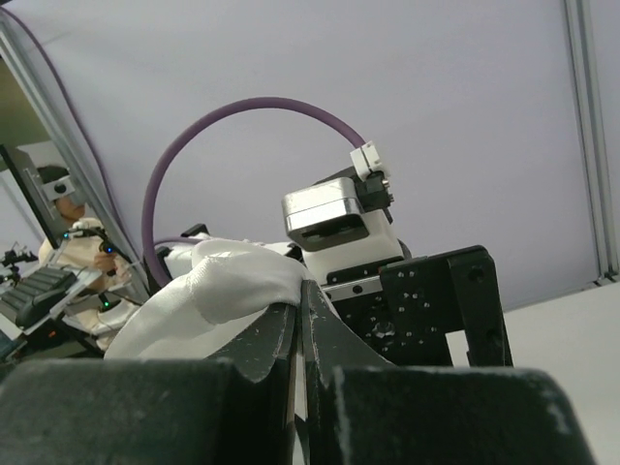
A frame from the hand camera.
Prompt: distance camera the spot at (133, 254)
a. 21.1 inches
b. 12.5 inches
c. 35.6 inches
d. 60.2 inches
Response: c. 35.6 inches

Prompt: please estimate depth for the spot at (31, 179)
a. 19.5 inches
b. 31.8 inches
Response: b. 31.8 inches

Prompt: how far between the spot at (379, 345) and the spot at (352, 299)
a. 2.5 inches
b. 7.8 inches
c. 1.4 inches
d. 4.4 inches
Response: c. 1.4 inches

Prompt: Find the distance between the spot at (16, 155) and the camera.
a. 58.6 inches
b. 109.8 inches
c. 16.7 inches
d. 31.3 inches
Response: d. 31.3 inches

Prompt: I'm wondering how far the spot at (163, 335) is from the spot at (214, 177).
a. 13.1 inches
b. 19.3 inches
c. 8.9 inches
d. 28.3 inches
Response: d. 28.3 inches

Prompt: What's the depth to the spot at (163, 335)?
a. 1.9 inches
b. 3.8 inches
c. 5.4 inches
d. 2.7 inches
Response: c. 5.4 inches

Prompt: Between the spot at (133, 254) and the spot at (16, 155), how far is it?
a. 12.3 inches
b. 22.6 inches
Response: a. 12.3 inches

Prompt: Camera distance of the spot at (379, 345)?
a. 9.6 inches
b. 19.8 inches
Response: a. 9.6 inches

